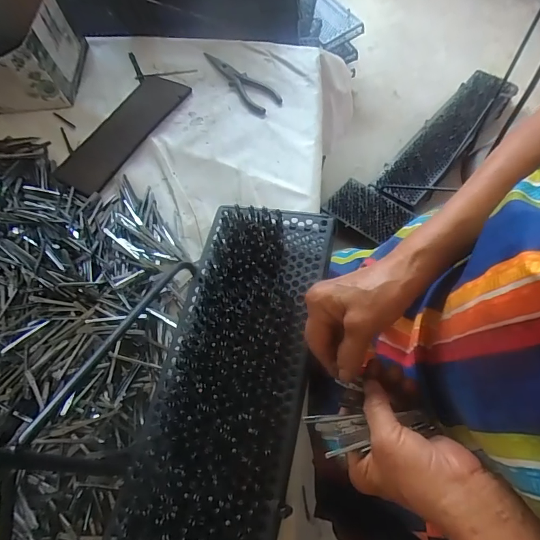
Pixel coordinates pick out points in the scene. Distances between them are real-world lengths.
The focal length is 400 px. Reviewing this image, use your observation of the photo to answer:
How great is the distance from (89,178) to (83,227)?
10.2 cm

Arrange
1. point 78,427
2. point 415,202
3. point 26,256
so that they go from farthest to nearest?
point 415,202
point 26,256
point 78,427

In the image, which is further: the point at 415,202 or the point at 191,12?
the point at 415,202

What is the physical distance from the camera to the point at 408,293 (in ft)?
1.056

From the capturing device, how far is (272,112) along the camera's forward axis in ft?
2.162

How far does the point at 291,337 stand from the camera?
406mm

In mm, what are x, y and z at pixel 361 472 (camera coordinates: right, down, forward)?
(73, 161, 317)

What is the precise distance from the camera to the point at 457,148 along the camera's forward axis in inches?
46.12

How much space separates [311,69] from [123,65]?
0.346 metres

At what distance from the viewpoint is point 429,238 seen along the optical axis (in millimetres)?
330

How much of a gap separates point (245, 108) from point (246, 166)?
5.06 inches

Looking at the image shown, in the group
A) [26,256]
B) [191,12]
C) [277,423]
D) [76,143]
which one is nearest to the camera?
[277,423]

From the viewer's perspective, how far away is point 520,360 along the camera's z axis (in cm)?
23.6

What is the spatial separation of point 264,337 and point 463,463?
0.198m

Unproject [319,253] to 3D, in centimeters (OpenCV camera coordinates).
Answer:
(5.5, -1.9, 44.8)

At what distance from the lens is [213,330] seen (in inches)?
16.18

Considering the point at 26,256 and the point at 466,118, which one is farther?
the point at 466,118

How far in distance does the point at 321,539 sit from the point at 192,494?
2.066ft

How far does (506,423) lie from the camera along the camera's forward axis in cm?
25.4

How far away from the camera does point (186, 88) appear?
2.275 feet

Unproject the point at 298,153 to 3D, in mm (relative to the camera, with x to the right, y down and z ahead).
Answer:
(43, -178, 613)

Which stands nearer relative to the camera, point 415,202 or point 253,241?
point 253,241

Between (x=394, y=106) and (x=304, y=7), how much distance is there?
0.537 metres
